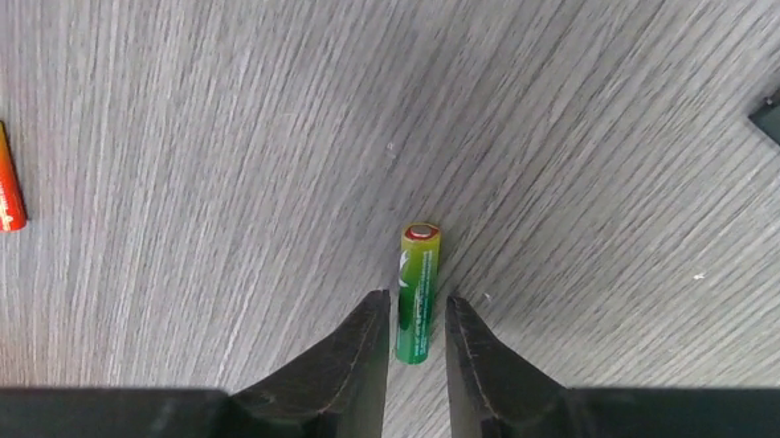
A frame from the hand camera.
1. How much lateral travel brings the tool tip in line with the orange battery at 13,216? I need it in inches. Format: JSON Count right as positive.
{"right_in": -6.1}
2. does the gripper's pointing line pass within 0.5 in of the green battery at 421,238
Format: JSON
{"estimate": false}
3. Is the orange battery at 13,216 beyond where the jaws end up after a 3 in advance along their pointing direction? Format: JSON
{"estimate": false}
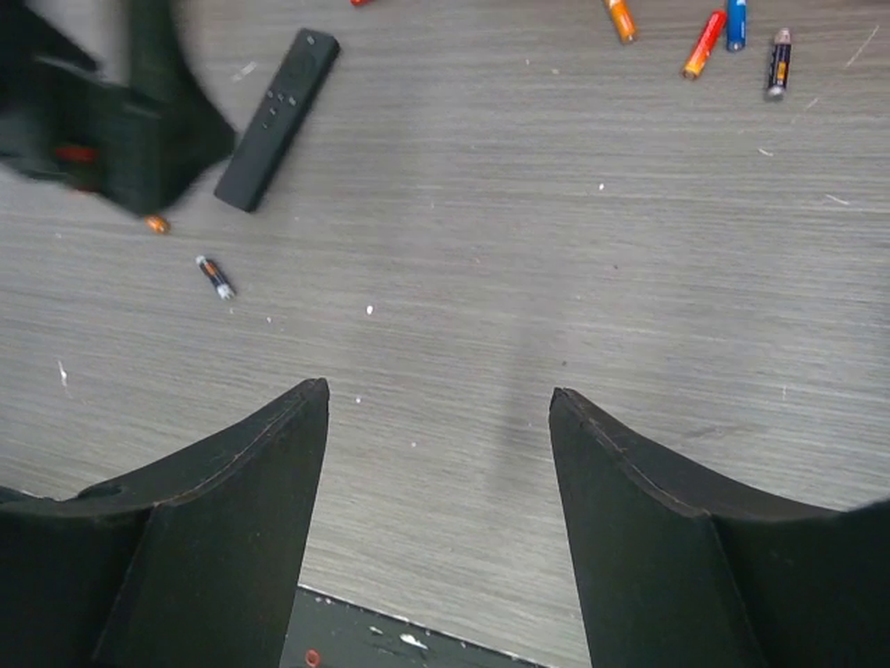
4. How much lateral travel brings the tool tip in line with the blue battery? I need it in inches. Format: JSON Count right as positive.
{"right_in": 6.9}
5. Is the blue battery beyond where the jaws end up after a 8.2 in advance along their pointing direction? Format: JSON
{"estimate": true}
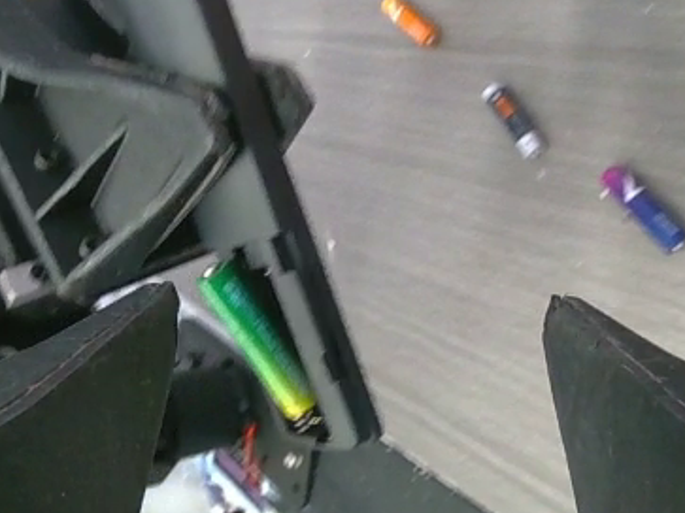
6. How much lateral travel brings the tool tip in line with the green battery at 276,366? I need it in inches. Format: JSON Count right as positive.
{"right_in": -0.8}
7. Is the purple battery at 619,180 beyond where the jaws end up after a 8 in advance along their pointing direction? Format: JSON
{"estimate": false}
